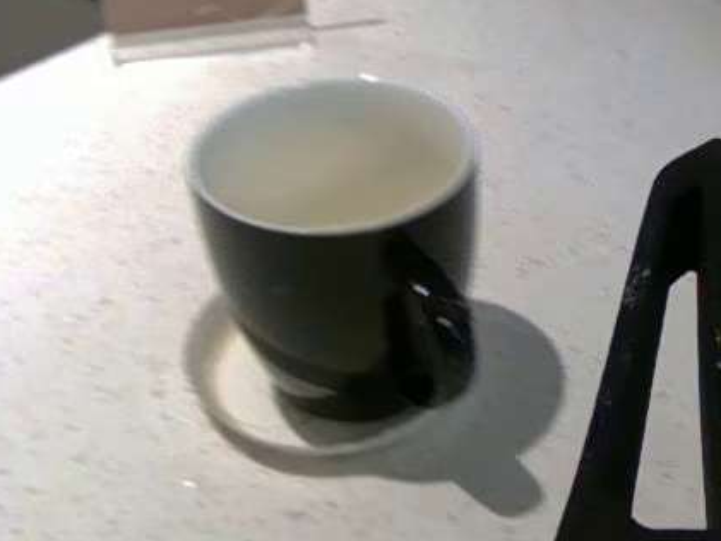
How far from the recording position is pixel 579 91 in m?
0.560

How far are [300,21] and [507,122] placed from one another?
143 mm

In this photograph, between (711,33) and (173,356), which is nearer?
(173,356)

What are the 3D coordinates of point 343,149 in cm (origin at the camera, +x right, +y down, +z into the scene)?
(-0.4, -4.2, 40.5)

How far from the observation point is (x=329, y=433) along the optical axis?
1.315ft

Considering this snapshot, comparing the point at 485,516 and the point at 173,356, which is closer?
the point at 485,516

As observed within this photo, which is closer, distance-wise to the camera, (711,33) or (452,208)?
(452,208)

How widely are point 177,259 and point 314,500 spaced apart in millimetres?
144

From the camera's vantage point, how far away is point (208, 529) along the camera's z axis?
377mm

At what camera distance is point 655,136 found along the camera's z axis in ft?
1.721

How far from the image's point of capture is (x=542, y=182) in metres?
0.504

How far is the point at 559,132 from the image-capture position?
534mm

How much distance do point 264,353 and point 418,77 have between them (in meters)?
0.239

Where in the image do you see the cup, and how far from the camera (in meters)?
(334, 238), 0.338 meters

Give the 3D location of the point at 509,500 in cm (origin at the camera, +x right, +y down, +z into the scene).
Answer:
(5.0, 7.7, 37.1)

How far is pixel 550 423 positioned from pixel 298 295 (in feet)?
0.342

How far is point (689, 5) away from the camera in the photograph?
622 millimetres

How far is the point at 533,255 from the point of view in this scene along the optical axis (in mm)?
466
